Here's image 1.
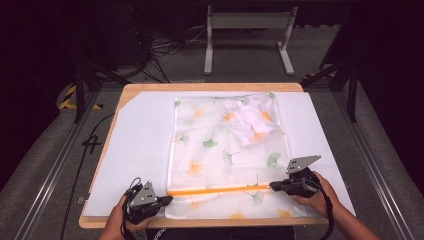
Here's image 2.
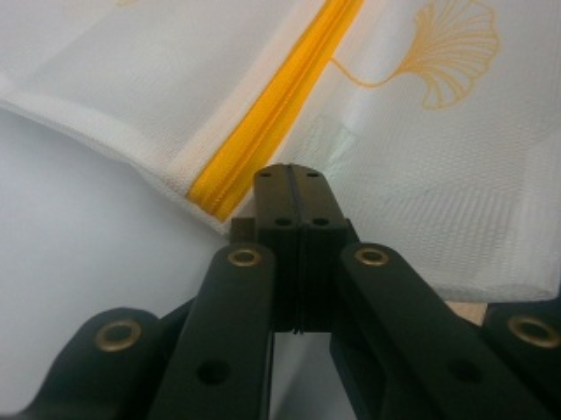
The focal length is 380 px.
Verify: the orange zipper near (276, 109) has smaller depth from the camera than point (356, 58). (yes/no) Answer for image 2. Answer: yes
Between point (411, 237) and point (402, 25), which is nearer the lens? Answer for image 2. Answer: point (411, 237)
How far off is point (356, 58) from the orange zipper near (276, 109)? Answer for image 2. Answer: 1.7 in
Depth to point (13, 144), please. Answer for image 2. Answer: 4.8 in
